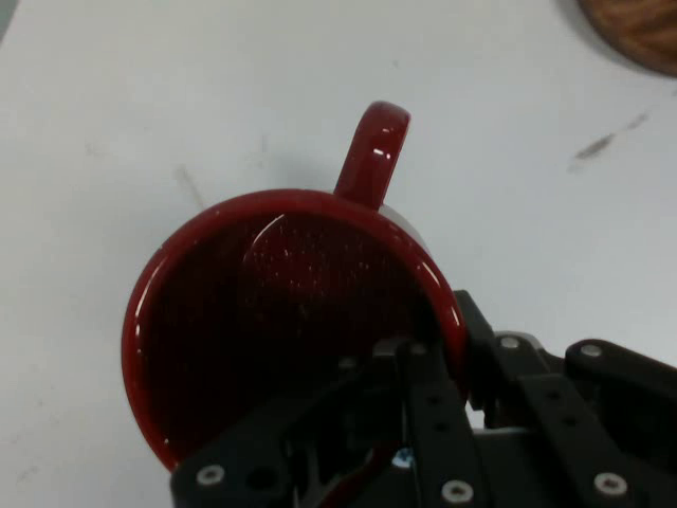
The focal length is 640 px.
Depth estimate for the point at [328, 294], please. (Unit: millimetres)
234 millimetres.

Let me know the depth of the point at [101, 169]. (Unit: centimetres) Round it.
36 centimetres.

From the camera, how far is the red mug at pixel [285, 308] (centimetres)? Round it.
24 centimetres.

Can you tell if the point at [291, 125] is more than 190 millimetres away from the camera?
Yes.

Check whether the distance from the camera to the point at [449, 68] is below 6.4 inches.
No.

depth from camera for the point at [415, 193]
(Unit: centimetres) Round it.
35 centimetres.

